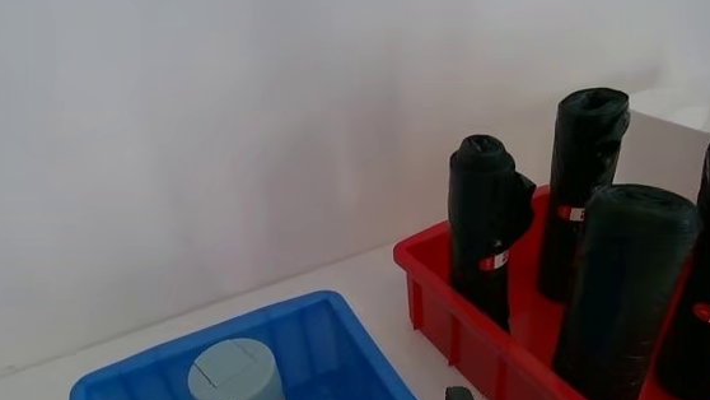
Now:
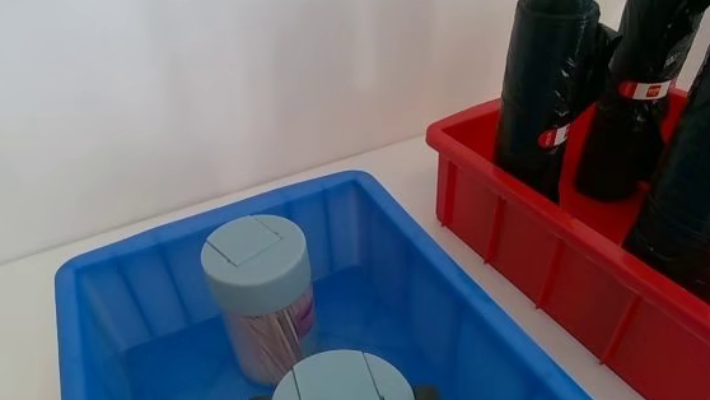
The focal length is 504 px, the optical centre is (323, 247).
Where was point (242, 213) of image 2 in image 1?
[227, 333]
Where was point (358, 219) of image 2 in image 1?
[331, 332]
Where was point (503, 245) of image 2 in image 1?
[462, 351]
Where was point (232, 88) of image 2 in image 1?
[228, 212]
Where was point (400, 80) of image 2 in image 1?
[378, 195]
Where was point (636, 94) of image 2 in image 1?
[572, 216]
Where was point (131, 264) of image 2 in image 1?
[134, 378]
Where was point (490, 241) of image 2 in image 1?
[451, 347]
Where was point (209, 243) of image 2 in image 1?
[195, 365]
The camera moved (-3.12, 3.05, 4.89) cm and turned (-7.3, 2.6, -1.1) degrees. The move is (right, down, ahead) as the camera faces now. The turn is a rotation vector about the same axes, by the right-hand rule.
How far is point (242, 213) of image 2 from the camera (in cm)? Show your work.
Same point in image 1: (227, 333)
Lens distortion: small
With the camera's turn undone = (227, 333) rotated by (7.3, -2.6, 1.1) degrees = (203, 266)
Shift in y = 266 - 213 = 53 px
Pixels from centre = 266 - 247 = 19 px
Depth = (focal length * move down - pixels from centre * move ahead) / shift = (504 * 3.05 - 19 * 4.89) / 53 = (1537.2 - 92.91) / 53 = 1444.29 / 53 = 27.3 cm
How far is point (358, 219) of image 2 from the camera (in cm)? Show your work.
Same point in image 1: (331, 332)
Lens distortion: small
With the camera's turn undone = (331, 332) rotated by (7.3, -2.6, 1.1) degrees = (307, 267)
Shift in x = 307 - 358 = -51 px
Pixels from centre = 307 - 323 = -16 px
Depth = (focal length * move right - pixels from centre * move ahead) / shift = (504 * (-3.12) - (-16) * 4.89) / (-51) = (-1572.48 - (-78.24)) / (-51) = -1494.24 / (-51) = 29.3 cm
